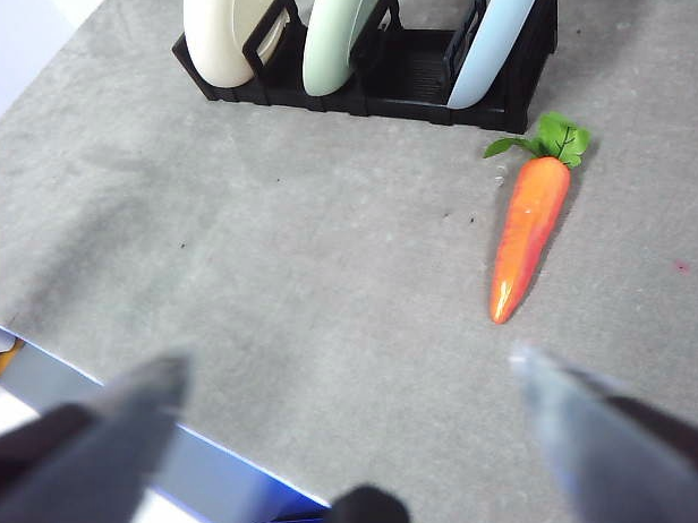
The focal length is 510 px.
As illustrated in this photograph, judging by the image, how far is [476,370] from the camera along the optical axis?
1.245 ft

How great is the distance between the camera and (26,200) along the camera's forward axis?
0.675m

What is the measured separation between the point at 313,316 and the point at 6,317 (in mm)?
370

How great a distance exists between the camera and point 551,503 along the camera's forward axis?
0.324 m

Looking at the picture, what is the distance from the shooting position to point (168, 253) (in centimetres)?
54.3

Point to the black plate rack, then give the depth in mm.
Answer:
(414, 73), 547 mm

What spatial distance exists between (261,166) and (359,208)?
0.461 ft

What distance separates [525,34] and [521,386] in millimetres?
281

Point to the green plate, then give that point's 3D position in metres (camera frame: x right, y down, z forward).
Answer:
[335,34], at (-0.011, -0.197, 0.441)

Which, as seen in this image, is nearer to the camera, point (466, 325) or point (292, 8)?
point (466, 325)

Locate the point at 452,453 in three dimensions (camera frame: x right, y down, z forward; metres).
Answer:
(0.072, 0.134, 0.357)

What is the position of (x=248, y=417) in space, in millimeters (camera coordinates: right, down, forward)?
(-82, 127, 421)

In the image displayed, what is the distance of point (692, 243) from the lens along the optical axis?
1.220 feet

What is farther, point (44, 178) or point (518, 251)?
point (44, 178)

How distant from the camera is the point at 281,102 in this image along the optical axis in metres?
0.596

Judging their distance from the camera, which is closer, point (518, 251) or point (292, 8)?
point (518, 251)

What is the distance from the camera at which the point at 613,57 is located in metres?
0.479

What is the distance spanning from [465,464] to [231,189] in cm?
36.6

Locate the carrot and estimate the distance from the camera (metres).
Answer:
(529, 230), 0.388 metres

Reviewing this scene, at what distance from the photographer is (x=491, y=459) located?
34.8 cm
